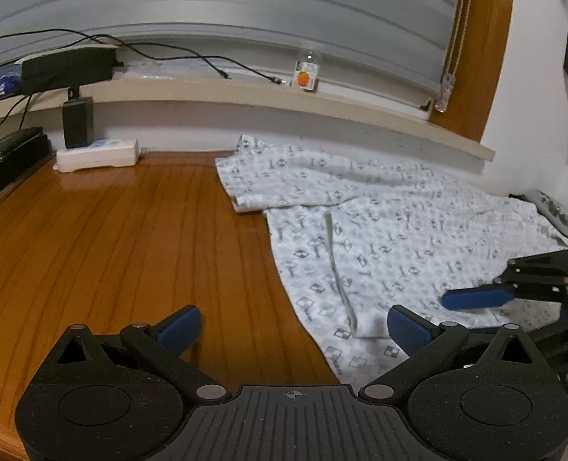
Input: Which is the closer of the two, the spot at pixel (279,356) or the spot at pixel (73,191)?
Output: spot at pixel (279,356)
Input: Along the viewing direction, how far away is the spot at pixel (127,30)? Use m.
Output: 0.337
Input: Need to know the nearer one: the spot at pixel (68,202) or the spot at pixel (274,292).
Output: spot at pixel (274,292)
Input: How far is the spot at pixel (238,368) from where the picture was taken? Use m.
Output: 0.142
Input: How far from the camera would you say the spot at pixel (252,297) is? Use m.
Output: 0.190
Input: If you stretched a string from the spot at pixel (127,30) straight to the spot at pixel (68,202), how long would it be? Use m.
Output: 0.317
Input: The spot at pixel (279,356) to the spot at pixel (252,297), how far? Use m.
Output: 0.049
